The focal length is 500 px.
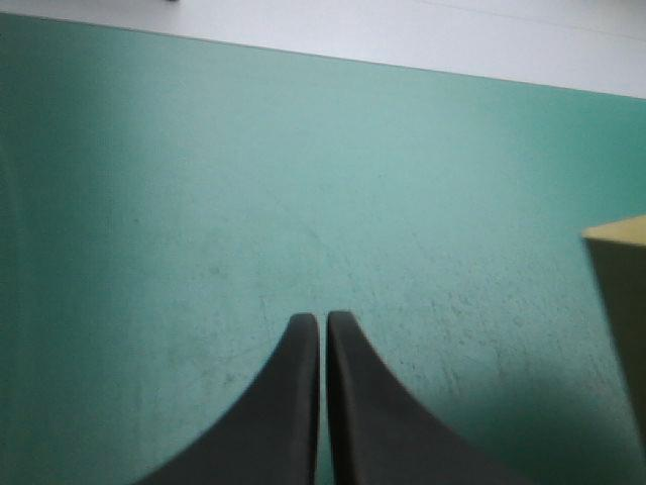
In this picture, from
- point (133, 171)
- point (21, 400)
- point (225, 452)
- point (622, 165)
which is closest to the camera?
point (225, 452)

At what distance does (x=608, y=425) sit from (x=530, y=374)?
7.1cm

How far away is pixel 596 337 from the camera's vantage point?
0.46 m

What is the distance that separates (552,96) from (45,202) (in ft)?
2.15

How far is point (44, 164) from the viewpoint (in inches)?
15.96

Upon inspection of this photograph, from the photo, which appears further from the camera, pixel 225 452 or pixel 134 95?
pixel 134 95

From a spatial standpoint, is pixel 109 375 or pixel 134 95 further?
pixel 134 95

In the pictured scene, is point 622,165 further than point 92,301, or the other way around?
point 622,165

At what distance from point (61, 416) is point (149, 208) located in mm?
166

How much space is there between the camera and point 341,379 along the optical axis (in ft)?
0.29

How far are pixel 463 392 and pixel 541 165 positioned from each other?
0.33 metres

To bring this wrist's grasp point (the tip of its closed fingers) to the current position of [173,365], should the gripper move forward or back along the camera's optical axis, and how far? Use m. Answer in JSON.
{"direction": "forward", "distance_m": 0.217}

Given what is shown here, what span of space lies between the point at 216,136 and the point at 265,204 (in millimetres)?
90

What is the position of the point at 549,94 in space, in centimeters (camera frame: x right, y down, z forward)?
(33.0, -17.6, 72.0)

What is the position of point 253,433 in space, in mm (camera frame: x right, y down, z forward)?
(-9, 30, 70)

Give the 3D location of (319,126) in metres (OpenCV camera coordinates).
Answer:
(0.001, -0.098, 0.534)

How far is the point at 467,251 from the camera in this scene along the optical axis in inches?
19.09

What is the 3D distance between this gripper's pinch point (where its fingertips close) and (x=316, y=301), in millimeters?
283

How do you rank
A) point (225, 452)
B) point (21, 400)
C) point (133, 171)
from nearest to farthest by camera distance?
1. point (225, 452)
2. point (21, 400)
3. point (133, 171)

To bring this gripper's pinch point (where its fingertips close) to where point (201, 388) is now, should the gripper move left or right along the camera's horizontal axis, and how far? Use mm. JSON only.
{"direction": "left", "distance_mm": 80}

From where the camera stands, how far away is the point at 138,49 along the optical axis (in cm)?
52.7

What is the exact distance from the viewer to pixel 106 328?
1.114 feet

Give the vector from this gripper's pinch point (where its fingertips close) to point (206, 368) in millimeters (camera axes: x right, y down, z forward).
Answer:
(-78, 71, 222)

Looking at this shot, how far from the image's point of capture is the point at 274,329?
1.229 ft

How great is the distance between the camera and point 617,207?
0.60m

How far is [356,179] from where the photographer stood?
50.1 centimetres

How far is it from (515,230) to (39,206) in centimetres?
43.9
